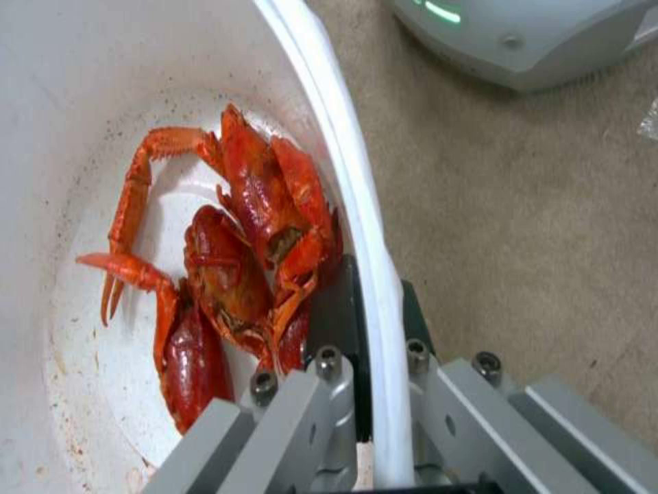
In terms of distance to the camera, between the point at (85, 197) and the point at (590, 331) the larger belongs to the point at (590, 331).
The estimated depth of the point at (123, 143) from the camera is 0.203 meters.
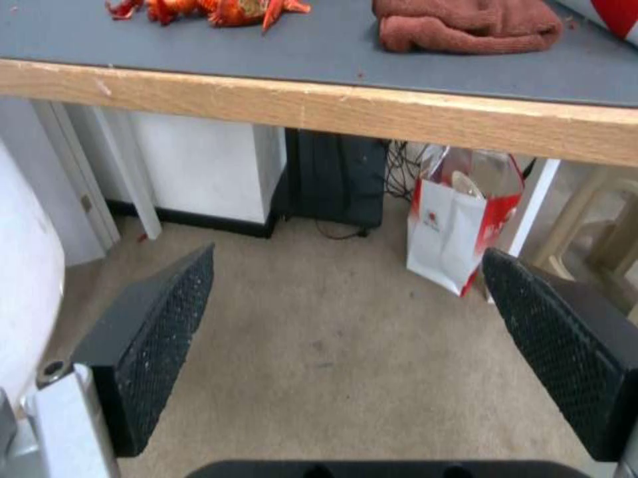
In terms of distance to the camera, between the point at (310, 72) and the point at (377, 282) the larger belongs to the point at (377, 282).
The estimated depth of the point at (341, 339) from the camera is 0.900 meters.
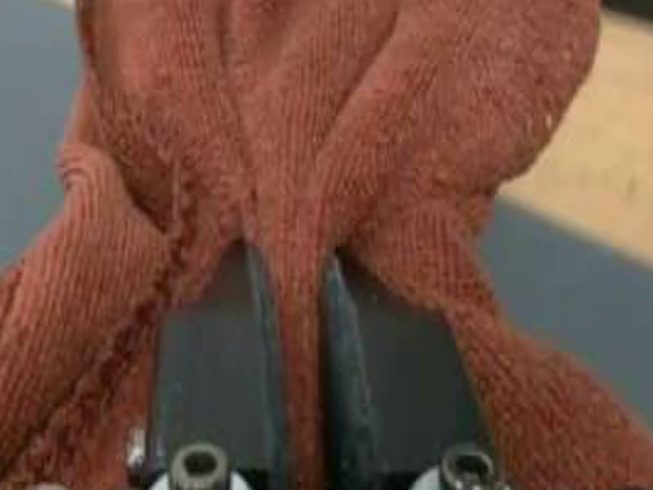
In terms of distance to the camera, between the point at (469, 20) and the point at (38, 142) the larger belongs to the point at (38, 142).
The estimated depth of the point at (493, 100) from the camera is 0.146 meters.
